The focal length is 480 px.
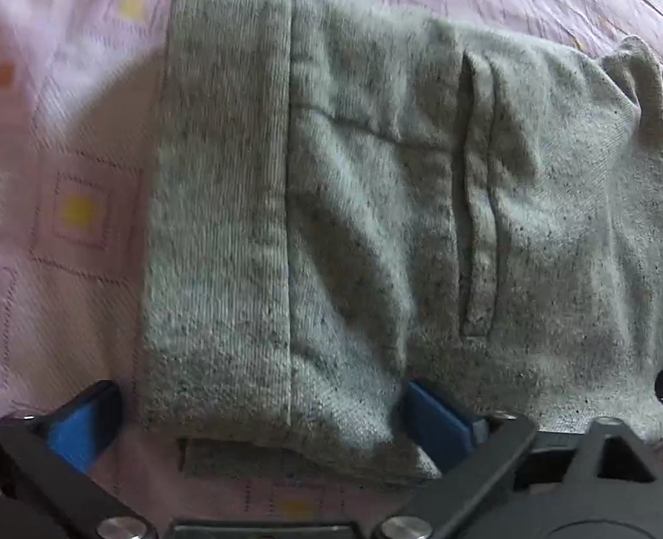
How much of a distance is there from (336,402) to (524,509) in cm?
7.4

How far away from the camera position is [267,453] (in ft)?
0.46

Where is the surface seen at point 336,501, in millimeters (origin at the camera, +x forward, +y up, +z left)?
(156, -80, -4)

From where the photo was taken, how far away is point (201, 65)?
0.14 m

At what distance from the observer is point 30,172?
0.14 m

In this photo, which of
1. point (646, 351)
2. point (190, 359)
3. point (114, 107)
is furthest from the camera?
point (646, 351)

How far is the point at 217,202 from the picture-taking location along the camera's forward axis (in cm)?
13.2

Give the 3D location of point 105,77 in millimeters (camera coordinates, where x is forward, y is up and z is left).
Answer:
(149, 69, 78)

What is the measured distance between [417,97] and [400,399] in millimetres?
103

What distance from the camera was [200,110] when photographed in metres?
0.14

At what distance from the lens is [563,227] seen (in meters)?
0.18

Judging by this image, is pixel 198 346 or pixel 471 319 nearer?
pixel 198 346

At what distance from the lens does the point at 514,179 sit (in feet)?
0.58

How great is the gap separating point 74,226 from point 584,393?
0.688ft

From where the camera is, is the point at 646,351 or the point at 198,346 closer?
the point at 198,346

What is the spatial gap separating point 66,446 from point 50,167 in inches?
3.66

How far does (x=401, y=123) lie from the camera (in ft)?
0.53

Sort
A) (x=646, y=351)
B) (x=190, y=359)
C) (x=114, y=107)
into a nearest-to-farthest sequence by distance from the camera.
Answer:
(x=190, y=359)
(x=114, y=107)
(x=646, y=351)

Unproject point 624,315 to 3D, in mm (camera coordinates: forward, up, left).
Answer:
(210, -21, -147)

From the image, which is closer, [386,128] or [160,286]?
[160,286]

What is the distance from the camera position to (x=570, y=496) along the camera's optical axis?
0.217 ft

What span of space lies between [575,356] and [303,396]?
12.3 cm

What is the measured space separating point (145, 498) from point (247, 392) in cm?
5.5
